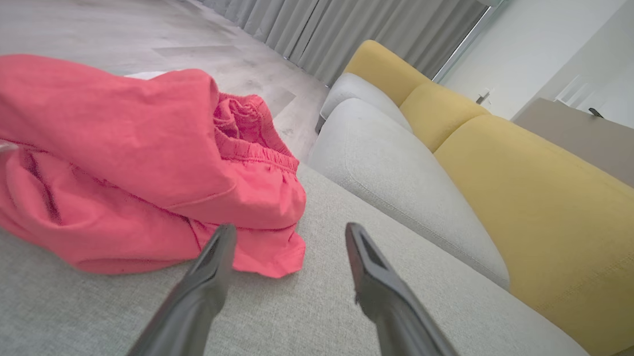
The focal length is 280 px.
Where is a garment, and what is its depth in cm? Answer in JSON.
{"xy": [111, 158], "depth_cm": 15.0}
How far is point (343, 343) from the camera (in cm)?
21.4
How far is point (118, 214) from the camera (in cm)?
15.7
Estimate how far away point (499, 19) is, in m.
2.463
